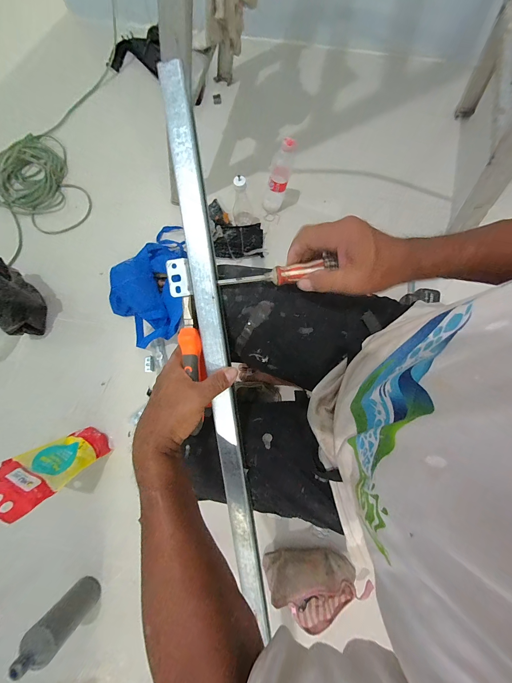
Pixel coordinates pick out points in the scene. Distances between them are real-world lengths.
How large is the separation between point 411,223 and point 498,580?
103.8cm

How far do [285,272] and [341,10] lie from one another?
4.217 feet

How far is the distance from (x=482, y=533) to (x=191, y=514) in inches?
9.68

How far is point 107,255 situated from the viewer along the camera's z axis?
2.891ft

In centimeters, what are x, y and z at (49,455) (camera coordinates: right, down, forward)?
(-50.5, 28.0, 65.4)

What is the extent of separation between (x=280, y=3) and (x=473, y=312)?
139.8 centimetres

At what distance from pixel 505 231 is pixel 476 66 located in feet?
4.262

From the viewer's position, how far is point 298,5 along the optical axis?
96.3 centimetres

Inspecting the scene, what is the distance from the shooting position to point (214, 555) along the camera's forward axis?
27.4cm

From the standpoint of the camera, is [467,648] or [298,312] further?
[298,312]

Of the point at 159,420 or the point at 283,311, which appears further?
the point at 283,311

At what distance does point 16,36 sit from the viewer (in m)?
0.970

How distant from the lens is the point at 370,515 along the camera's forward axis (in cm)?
22.5

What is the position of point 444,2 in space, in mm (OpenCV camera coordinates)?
(622, -1117, 881)

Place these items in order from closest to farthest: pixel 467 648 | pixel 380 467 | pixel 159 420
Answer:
pixel 467 648
pixel 380 467
pixel 159 420

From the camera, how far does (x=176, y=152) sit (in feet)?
1.026

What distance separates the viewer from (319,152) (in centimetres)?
94.3

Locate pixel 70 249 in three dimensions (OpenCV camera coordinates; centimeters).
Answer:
(-61.5, -30.5, 88.5)

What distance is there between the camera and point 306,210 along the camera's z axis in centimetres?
92.3

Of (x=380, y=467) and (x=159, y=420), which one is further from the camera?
(x=159, y=420)

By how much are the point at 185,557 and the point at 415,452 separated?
0.730 feet

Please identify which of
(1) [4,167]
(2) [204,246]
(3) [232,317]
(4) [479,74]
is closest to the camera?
(2) [204,246]

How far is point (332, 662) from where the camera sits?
0.625ft
